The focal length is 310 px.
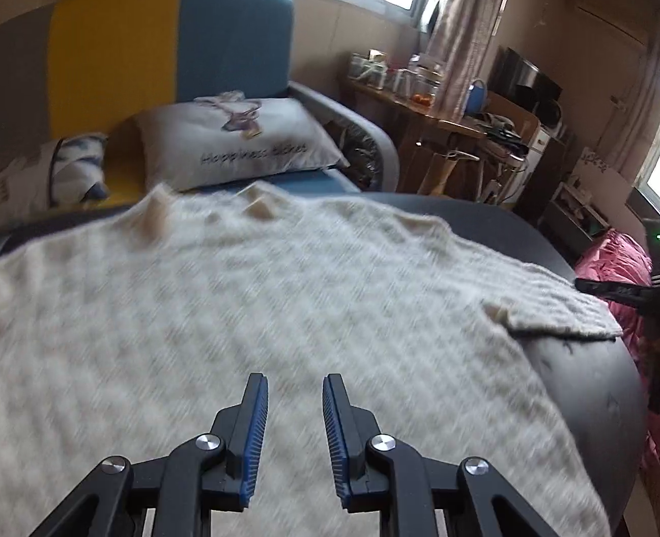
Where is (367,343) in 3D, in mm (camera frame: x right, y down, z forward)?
(28, 55, 227)

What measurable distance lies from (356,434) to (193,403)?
120mm

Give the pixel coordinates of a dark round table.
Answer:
(581, 392)

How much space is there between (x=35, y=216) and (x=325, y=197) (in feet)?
1.993

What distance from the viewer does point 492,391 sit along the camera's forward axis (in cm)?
22.2

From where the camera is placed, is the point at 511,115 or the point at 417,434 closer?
the point at 417,434

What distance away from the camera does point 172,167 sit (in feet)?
2.035

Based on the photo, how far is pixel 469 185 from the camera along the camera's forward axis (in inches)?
67.13

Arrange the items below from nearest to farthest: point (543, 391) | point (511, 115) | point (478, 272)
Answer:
point (543, 391) < point (478, 272) < point (511, 115)

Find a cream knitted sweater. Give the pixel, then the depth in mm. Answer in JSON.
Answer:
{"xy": [225, 300], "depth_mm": 220}

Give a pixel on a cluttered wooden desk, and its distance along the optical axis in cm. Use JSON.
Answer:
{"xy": [422, 111], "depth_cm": 103.5}

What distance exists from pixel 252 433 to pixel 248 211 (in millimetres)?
251

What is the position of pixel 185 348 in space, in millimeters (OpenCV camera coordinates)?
(-93, 51, 182)

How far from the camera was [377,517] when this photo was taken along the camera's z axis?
133 millimetres

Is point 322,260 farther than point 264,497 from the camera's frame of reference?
Yes

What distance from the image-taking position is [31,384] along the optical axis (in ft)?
0.392

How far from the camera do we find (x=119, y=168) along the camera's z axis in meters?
0.674

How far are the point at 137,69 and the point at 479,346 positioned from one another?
3.217ft

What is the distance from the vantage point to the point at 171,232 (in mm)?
251

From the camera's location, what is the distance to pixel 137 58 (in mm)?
600
